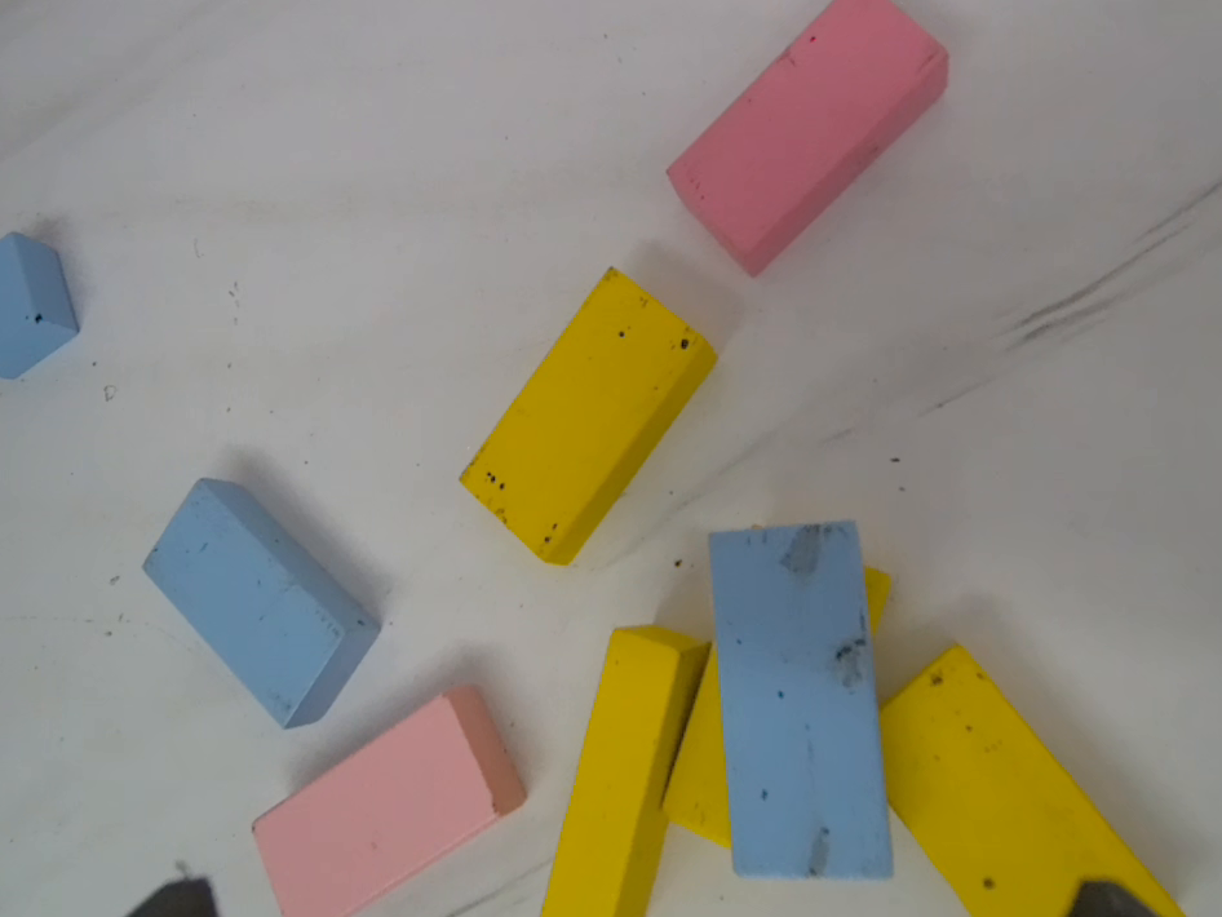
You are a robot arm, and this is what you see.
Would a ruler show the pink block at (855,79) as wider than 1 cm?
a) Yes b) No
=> a
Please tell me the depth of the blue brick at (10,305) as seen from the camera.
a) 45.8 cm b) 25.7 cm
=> b
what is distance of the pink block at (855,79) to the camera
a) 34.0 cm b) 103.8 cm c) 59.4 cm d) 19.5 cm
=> d
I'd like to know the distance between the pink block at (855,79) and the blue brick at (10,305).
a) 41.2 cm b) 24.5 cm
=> b
